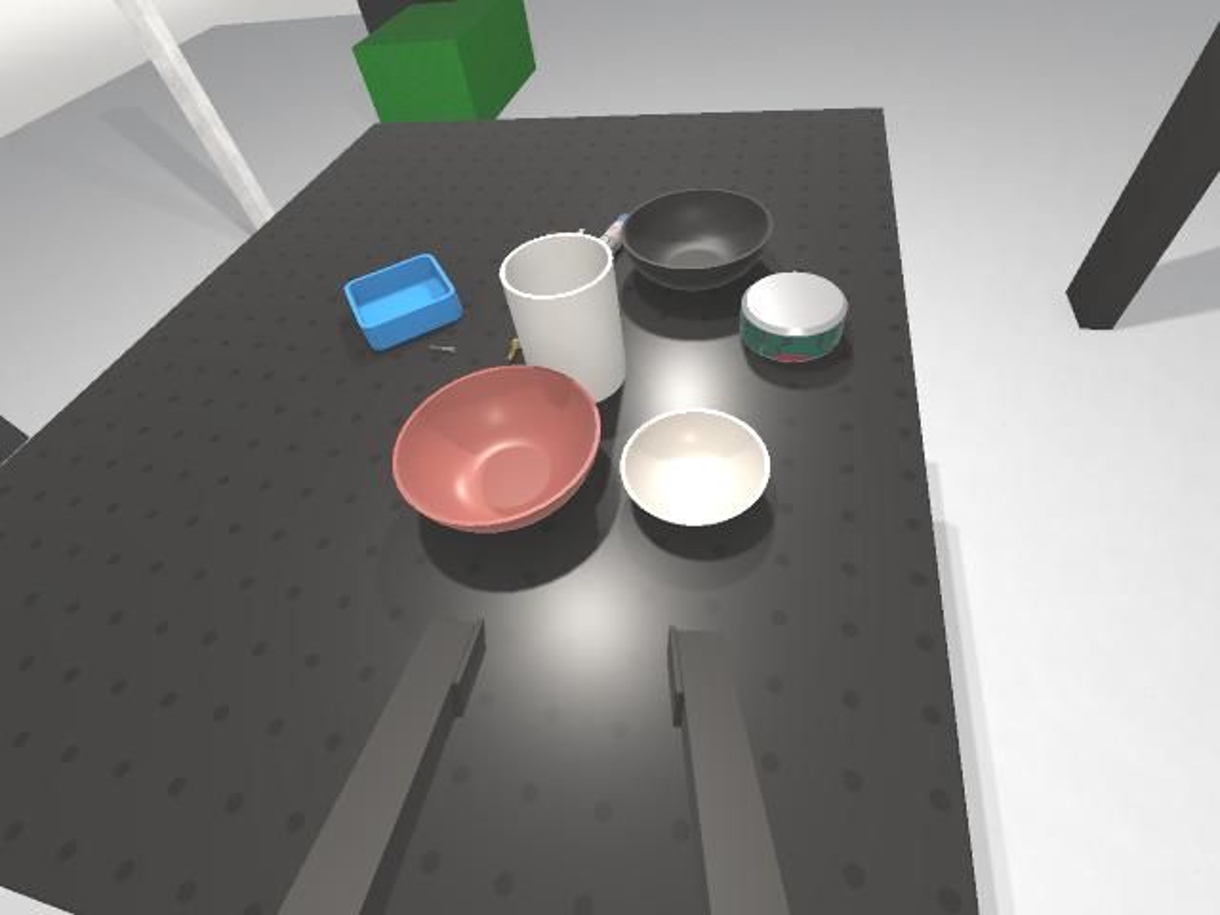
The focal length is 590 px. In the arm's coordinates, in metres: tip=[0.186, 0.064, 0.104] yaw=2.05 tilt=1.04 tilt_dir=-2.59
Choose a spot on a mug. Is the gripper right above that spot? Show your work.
Mug: at (572, 319)
Spot straight below the gripper: (638, 789)
Gap right in the picture ~ -0.041 m
Gap up in the picture ~ 0.281 m
Picture right, in the arm's axes = (cos(yaw), sin(yaw)) = (cos(2.05), sin(2.05)) = (-0.461, 0.887)
Picture up, in the arm's axes = (-sin(yaw), cos(yaw)) = (-0.887, -0.461)
Move = gap right * picture right + gap up * picture up = -0.041 * (-0.461, 0.887) + 0.281 * (-0.887, -0.461) = (-0.230, -0.166) m
Goal = tip + move = (0.186, 0.064) + (-0.230, -0.166) = (-0.044, -0.102) m
Distance to move = sqrt((-0.230)**2 + (-0.166)**2) = 0.284 m
Lined up (within 0.02 m)? 0.284 >= 0.02, so no
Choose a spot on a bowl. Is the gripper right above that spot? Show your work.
Bowl: at (694, 467)
Spot straight below the gripper: (638, 789)
Gap right in the picture ~ 0.041 m
Gap up in the picture ~ 0.206 m
Picture right, in the arm's axes = (cos(yaw), sin(yaw)) = (cos(2.05), sin(2.05)) = (-0.461, 0.887)
Picture up, in the arm's axes = (-sin(yaw), cos(yaw)) = (-0.887, -0.461)
Move = gap right * picture right + gap up * picture up = 0.041 * (-0.461, 0.887) + 0.206 * (-0.887, -0.461) = (-0.202, -0.059) m
Goal = tip + move = (0.186, 0.064) + (-0.202, -0.059) = (-0.016, 0.005) m
Distance to move = sqrt((-0.202)**2 + (-0.059)**2) = 0.210 m
Lined up (within 0.02 m)? 0.210 >= 0.02, so no
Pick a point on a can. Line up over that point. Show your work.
Can: at (792, 317)
Spot straight below the gripper: (638, 789)
Gap right in the picture ~ 0.124 m
Gap up in the picture ~ 0.332 m
Picture right, in the arm's axes = (cos(yaw), sin(yaw)) = (cos(2.05), sin(2.05)) = (-0.461, 0.887)
Picture up, in the arm's axes = (-sin(yaw), cos(yaw)) = (-0.887, -0.461)
Move = gap right * picture right + gap up * picture up = 0.124 * (-0.461, 0.887) + 0.332 * (-0.887, -0.461) = (-0.352, -0.043) m
Goal = tip + move = (0.186, 0.064) + (-0.352, -0.043) = (-0.166, 0.021) m
Distance to move = sqrt((-0.352)**2 + (-0.043)**2) = 0.355 m
Lined up already (within 0.02 m)? 0.355 >= 0.02, so no
